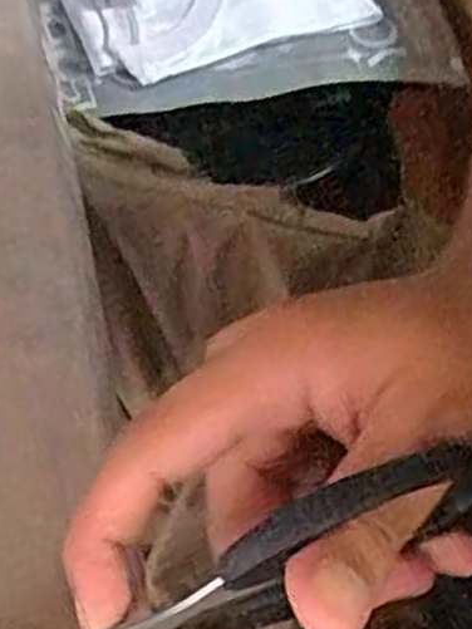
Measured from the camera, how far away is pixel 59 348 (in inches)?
11.08

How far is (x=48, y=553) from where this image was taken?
24.4 cm

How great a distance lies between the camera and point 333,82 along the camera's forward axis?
2.846 ft

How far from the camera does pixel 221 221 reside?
0.436 m

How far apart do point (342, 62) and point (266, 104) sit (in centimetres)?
8.3

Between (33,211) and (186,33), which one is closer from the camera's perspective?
(33,211)

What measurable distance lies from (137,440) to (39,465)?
5.1 centimetres

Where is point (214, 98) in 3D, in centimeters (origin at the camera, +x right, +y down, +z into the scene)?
(-2.0, -18.3, 83.5)

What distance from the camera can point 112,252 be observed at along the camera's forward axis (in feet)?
1.381

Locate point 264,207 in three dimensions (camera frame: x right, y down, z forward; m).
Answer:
(0.013, -0.049, 0.453)

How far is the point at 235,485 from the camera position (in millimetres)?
237

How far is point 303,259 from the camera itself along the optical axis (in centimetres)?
43.8

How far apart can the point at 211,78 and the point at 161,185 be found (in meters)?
0.419

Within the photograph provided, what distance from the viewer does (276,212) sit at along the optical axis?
0.450 metres

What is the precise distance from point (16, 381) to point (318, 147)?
2.044 ft

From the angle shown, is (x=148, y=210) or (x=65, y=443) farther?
(x=148, y=210)

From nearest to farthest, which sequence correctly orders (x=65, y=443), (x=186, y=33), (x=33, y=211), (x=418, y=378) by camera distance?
(x=418, y=378), (x=65, y=443), (x=33, y=211), (x=186, y=33)

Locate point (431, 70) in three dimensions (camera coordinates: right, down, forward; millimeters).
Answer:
(173, -217, 890)

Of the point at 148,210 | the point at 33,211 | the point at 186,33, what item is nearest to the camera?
the point at 33,211

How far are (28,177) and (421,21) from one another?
67.2cm

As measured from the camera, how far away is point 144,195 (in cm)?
43.6

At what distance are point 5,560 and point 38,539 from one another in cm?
1.0
